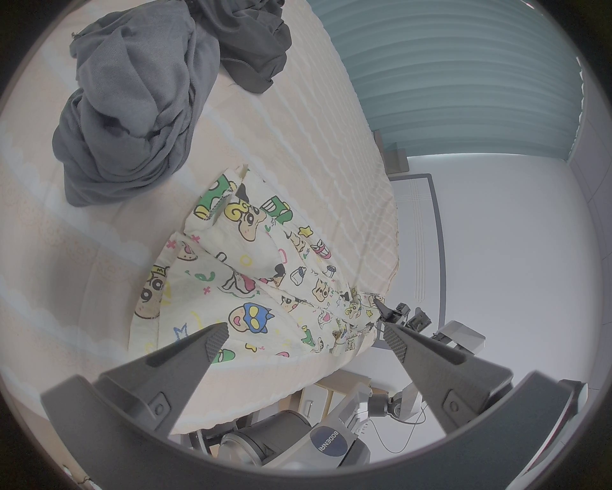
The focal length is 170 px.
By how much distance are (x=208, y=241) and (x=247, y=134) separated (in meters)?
0.147

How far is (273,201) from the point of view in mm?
180

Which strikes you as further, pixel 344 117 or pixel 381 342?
pixel 381 342

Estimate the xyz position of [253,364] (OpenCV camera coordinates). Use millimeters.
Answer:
(-66, 153, 179)

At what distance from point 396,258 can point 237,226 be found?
1.016 metres

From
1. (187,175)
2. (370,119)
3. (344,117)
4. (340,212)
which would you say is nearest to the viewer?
(187,175)

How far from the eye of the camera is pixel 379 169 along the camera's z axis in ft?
3.247

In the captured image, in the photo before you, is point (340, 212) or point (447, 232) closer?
point (340, 212)

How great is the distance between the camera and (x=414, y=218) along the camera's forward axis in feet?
3.951

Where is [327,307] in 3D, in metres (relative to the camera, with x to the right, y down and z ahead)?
(0.042, 0.115, 0.297)

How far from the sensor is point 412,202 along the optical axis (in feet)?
4.152

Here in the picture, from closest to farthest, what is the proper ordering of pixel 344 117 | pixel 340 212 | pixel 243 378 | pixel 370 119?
pixel 243 378 < pixel 340 212 < pixel 344 117 < pixel 370 119

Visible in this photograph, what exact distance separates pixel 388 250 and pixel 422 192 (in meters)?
0.878

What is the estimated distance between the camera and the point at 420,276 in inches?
40.07

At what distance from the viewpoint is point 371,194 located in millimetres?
810

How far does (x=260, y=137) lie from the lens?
195 millimetres

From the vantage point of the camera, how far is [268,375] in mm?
200

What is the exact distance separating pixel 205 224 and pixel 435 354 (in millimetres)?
175

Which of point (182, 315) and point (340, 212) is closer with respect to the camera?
point (182, 315)

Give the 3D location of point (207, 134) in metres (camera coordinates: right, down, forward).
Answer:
(-0.101, -0.114, 0.134)

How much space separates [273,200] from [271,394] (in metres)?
0.289

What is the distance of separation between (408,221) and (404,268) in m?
0.410

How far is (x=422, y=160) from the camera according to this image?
4.531 feet
